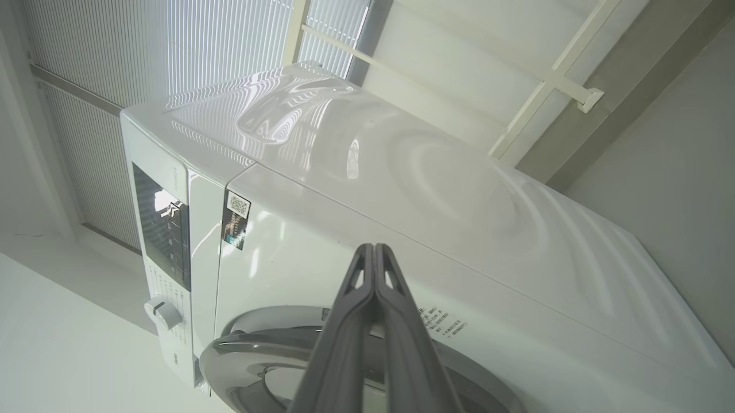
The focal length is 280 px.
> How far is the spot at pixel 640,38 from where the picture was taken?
Approx. 77.7 centimetres
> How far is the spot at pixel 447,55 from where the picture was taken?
Approx. 92.4 centimetres
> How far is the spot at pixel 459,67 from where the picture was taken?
Approx. 93.6 centimetres
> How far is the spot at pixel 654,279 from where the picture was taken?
Approx. 35.7 centimetres
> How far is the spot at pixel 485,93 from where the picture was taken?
Approx. 95.6 centimetres
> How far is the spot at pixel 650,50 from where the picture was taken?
Approx. 72.7 centimetres
